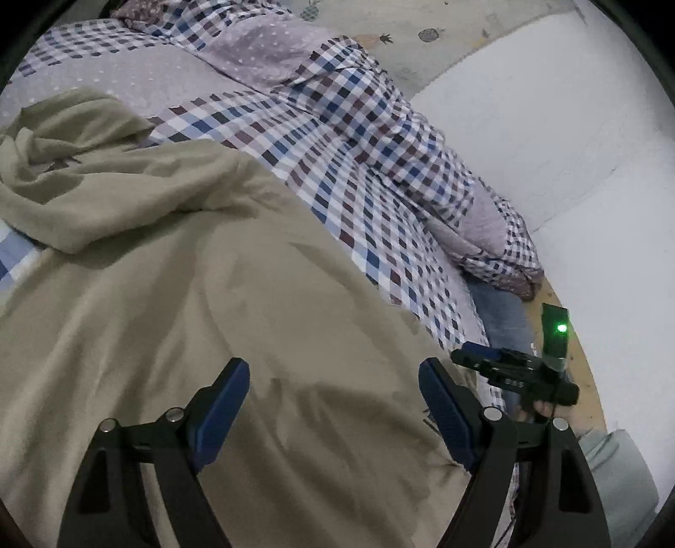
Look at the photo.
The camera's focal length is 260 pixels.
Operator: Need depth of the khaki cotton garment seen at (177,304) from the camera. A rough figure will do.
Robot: 14 centimeters
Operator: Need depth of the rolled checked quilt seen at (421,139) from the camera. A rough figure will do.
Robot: 59 centimeters
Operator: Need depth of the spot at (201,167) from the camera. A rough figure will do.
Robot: 17 centimeters
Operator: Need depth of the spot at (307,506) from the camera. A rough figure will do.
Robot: 11 centimeters
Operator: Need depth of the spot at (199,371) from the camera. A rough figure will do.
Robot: 13 centimeters
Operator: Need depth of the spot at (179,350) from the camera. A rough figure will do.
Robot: 12 centimeters
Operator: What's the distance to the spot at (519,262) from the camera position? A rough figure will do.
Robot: 83 centimeters
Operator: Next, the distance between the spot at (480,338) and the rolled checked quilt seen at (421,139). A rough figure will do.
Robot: 63 centimeters
